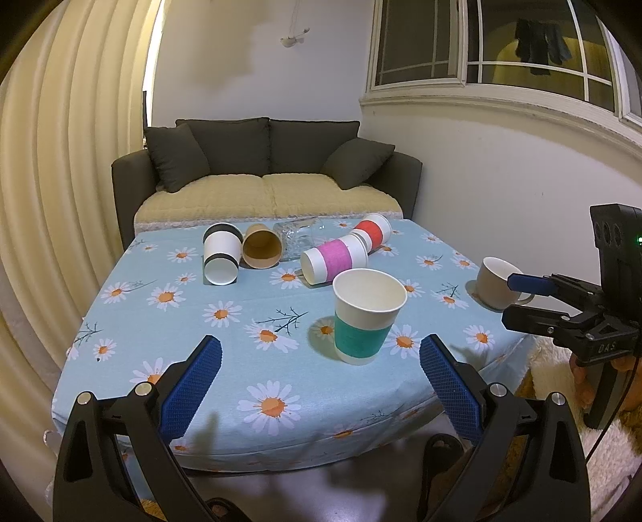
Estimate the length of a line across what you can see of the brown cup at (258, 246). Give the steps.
True size ~ 6.9 cm
Edges: (242, 246), (282, 246)
Size in the image = 282 - 242 = 40 px
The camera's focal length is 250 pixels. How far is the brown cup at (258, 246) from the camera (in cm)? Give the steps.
Distance from the camera = focal length * true size / size in the image = 250 * 6.9 / 40 = 43.1 cm
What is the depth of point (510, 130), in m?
0.56
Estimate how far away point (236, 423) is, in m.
0.19
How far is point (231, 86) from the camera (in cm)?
111.4
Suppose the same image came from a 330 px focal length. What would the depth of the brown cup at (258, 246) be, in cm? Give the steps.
Distance from the camera = focal length * true size / size in the image = 330 * 6.9 / 40 = 56.9 cm
